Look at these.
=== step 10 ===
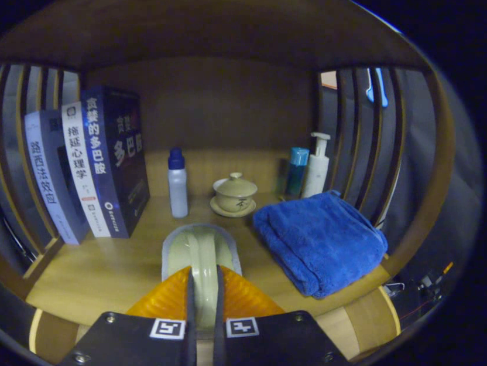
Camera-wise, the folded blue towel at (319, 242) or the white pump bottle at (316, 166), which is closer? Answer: folded blue towel
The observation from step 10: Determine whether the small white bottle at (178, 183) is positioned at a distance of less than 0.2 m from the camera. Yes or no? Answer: No
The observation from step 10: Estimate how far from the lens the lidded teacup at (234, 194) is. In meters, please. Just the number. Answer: 0.319
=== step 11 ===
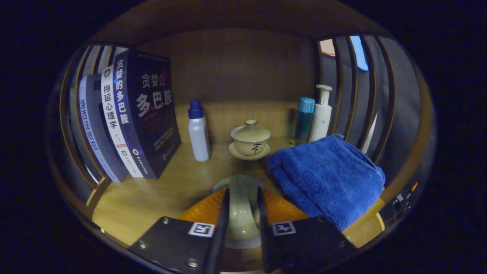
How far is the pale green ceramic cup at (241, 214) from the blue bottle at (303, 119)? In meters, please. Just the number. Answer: 0.262
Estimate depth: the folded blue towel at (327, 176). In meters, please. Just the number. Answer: 0.134
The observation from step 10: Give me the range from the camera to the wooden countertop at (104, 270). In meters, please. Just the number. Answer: 0.184
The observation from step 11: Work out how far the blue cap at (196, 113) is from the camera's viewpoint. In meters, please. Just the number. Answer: 0.226
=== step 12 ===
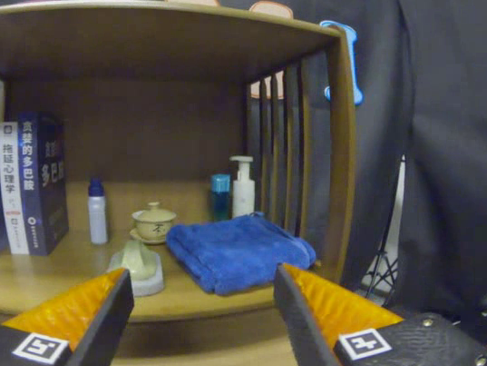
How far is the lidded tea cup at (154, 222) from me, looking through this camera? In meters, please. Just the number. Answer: 0.490
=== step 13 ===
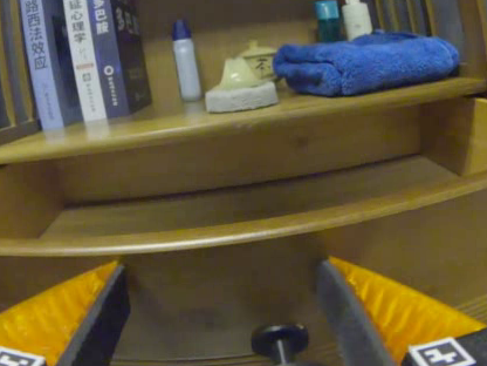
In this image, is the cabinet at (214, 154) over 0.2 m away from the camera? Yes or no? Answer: Yes
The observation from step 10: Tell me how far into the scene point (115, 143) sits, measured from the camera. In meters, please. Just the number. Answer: 0.223
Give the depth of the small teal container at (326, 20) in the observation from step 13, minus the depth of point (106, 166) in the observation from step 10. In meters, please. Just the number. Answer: 0.337
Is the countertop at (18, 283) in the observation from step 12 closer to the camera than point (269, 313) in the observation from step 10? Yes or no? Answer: No
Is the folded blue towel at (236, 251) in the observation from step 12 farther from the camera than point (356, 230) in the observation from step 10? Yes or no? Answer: Yes
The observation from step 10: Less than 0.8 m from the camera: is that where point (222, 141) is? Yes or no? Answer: Yes
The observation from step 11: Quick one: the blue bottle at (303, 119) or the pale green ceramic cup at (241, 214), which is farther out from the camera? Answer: blue bottle
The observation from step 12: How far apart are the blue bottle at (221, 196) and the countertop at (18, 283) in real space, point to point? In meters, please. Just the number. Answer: 0.404
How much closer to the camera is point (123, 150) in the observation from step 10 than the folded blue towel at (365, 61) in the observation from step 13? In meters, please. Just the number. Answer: 0.082
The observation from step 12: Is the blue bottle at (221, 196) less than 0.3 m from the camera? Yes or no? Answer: No
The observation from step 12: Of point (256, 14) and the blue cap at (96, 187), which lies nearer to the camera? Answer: point (256, 14)
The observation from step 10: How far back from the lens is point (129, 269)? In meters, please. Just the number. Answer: 0.199
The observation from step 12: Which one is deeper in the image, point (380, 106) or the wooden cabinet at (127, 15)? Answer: point (380, 106)
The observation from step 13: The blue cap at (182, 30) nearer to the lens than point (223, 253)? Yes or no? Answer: No
